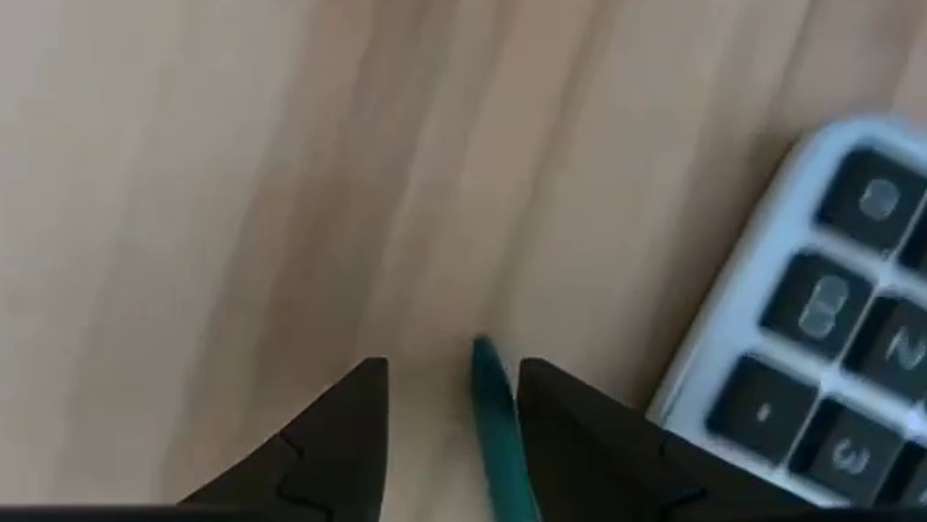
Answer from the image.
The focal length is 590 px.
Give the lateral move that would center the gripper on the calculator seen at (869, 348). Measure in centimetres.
right 7.4
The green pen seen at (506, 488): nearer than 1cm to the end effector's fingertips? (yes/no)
no
